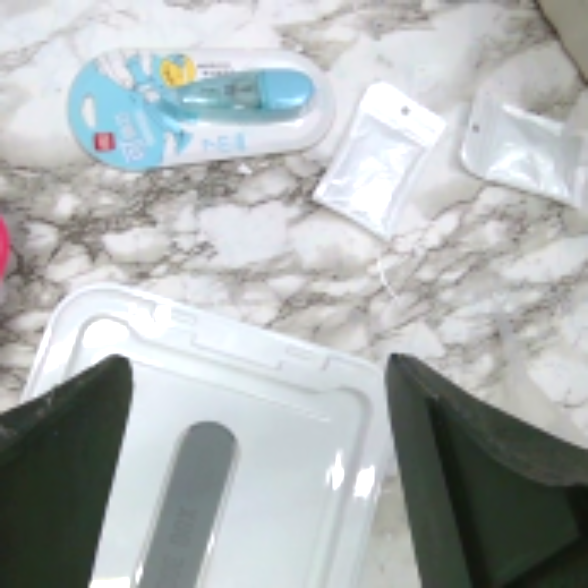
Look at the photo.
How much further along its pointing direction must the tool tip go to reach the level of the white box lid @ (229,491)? ~3.0 cm.
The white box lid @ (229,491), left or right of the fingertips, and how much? 2.6 cm to the left.
